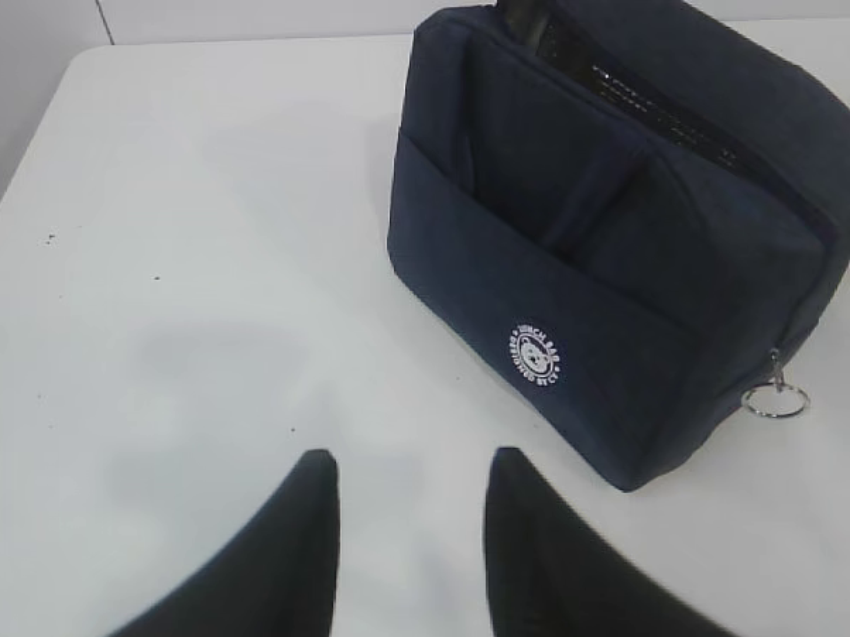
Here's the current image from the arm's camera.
To bring the tool in line with the white round logo at 535,355, nudge it right.
Compared with the jaws, the bag at 610,239 is off to the right.
In the gripper's forward direction, the gap from the tips to the bag at 610,239 measures 19.6 cm.
